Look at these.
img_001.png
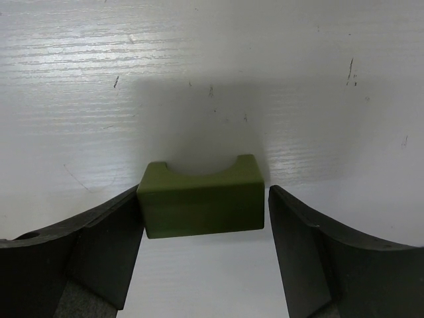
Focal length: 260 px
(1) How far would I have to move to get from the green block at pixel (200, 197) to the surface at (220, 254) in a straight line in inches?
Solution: roughly 3 inches
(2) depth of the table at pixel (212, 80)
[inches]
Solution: Maybe 5 inches.
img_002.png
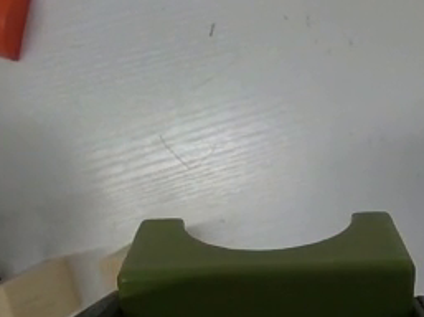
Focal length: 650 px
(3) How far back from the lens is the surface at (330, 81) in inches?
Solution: Close to 12 inches.
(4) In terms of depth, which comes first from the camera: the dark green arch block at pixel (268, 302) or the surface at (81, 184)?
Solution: The dark green arch block at pixel (268, 302) is in front.
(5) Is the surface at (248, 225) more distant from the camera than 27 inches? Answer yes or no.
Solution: no
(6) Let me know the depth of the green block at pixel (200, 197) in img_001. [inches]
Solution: 5 inches or so.
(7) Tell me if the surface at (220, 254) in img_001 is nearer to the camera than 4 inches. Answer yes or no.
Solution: no
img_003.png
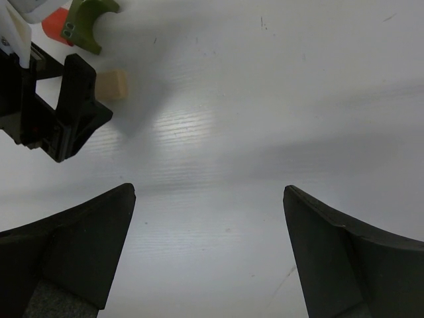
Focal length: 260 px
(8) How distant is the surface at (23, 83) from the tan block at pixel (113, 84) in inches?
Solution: About 4 inches.
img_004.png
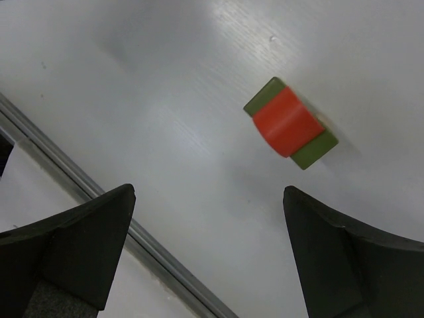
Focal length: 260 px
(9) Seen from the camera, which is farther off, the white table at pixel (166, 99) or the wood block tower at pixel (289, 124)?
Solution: My answer is the white table.
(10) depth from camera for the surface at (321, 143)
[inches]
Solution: That's 7 inches.
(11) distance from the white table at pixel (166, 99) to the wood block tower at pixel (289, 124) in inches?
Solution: 7 inches
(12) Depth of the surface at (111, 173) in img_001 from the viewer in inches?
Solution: Around 6 inches.
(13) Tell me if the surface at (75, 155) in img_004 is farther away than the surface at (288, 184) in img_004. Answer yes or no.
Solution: yes
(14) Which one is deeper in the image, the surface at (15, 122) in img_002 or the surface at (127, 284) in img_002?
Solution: The farther one is the surface at (15, 122) in img_002.
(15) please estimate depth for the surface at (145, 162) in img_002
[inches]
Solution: The surface at (145, 162) in img_002 sits about 13 inches away.
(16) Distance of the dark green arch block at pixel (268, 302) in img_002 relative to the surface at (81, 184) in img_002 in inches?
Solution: Roughly 9 inches in a straight line.
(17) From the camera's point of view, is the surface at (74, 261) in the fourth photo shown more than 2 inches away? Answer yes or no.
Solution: yes
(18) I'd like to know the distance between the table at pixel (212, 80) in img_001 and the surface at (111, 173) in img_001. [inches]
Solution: The distance is about 3 inches.
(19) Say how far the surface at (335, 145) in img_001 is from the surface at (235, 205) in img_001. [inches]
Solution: Best guess: 3 inches.
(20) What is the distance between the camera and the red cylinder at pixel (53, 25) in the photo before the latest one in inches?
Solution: Maybe 11 inches.
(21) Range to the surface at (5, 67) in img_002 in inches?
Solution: The depth is 14 inches.
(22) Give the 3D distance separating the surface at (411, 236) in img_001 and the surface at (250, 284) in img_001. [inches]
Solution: The distance is about 5 inches.
